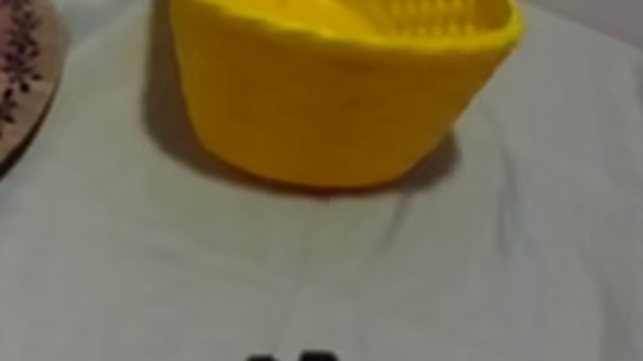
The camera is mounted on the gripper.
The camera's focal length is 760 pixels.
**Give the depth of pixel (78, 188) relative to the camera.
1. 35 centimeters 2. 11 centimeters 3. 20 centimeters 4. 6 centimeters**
1. 35 centimeters

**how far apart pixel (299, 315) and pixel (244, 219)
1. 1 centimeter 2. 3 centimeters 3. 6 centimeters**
3. 6 centimeters

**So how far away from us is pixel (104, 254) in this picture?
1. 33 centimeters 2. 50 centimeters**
1. 33 centimeters

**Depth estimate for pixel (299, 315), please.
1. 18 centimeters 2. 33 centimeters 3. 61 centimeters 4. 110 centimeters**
2. 33 centimeters

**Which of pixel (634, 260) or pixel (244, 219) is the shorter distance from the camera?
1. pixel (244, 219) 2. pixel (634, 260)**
1. pixel (244, 219)

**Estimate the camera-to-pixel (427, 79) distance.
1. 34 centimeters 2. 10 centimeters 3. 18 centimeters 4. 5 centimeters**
1. 34 centimeters

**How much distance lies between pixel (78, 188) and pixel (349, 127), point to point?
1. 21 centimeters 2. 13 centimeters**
2. 13 centimeters

